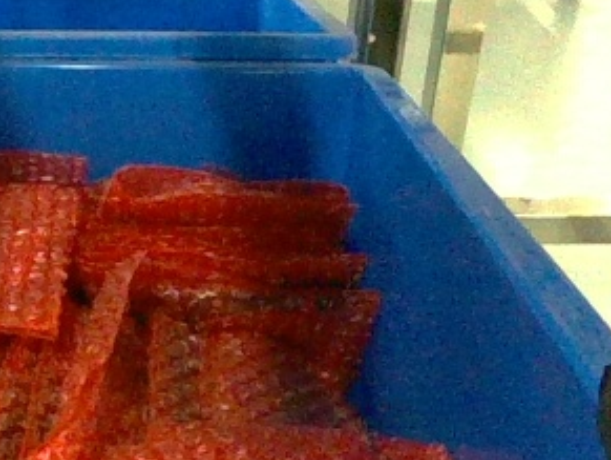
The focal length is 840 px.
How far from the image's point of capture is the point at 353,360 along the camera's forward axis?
0.461 meters

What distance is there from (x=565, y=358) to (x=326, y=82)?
326 mm

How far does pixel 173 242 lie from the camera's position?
17.14 inches

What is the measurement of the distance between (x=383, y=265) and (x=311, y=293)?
40 mm

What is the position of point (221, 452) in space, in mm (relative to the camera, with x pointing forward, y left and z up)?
(274, 28, -72)

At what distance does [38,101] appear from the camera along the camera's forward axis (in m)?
0.506

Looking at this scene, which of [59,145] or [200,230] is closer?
[200,230]

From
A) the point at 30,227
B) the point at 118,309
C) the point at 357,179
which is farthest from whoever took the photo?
the point at 357,179

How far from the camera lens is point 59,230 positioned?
419 mm

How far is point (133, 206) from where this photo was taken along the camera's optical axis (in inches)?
16.97

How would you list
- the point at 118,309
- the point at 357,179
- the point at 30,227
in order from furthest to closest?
the point at 357,179 → the point at 30,227 → the point at 118,309

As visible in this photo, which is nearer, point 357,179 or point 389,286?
point 389,286

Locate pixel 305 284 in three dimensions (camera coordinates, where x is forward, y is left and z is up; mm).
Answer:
(442, 1, -28)

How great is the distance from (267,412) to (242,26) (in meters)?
0.685

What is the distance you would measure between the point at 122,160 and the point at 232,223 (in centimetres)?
11.7

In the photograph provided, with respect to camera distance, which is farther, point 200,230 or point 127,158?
point 127,158

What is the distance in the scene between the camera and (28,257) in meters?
0.397

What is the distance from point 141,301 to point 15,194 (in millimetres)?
100

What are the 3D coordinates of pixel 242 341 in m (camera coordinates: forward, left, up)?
(0.416, 0.032, -0.055)

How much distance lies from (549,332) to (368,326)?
0.669 feet

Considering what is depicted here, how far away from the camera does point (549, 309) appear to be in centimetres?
25.1

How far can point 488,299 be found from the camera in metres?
0.290

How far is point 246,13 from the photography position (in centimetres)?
97.1
